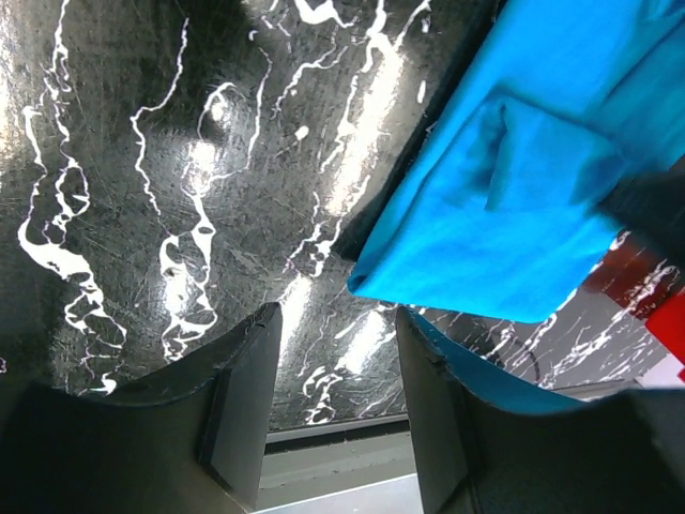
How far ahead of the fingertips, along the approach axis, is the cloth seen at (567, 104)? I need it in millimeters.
around 124 millimeters
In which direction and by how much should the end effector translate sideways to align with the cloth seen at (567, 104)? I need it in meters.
0.119 meters right
